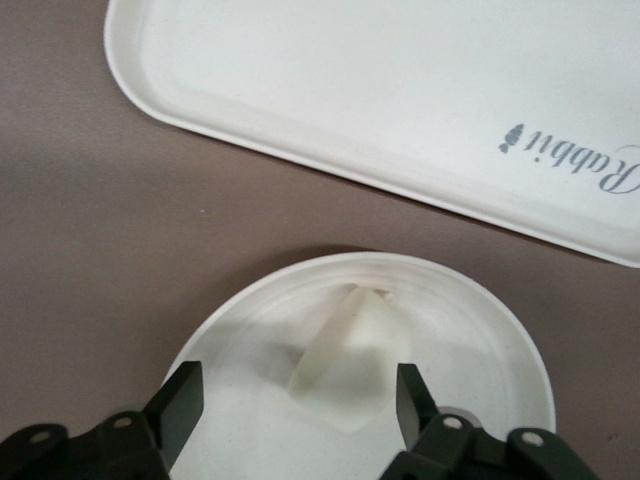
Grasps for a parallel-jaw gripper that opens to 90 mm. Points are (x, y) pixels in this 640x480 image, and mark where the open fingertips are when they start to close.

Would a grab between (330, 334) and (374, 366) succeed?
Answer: No

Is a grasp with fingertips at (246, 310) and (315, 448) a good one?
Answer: No

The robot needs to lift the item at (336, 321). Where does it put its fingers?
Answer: [[304, 314], [399, 384]]

